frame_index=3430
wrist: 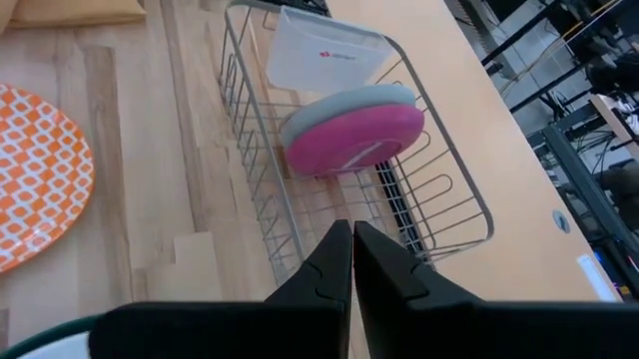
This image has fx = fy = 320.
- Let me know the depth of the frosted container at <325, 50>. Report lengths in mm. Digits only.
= 461
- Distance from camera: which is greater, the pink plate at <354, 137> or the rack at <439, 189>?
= rack
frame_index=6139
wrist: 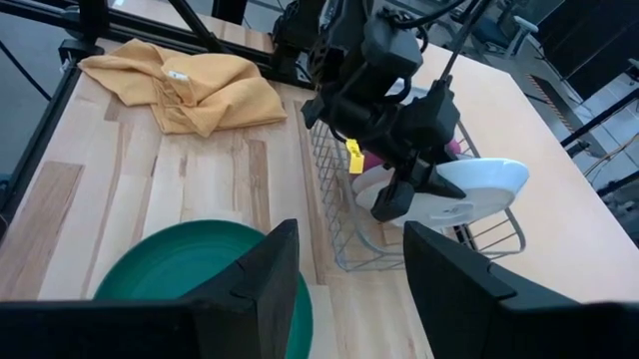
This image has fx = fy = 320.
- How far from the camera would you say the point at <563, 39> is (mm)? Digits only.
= 3606
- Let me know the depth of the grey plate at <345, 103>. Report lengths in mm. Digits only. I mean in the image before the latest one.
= 373
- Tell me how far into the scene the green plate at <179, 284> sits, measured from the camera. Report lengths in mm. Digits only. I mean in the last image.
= 410
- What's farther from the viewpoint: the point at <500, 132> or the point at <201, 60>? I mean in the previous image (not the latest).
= point at <500, 132>
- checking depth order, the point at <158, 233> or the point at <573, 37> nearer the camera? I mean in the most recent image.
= point at <158, 233>
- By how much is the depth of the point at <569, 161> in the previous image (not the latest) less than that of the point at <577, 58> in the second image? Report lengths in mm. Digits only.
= 1517
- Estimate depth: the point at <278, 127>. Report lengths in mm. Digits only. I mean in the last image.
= 673
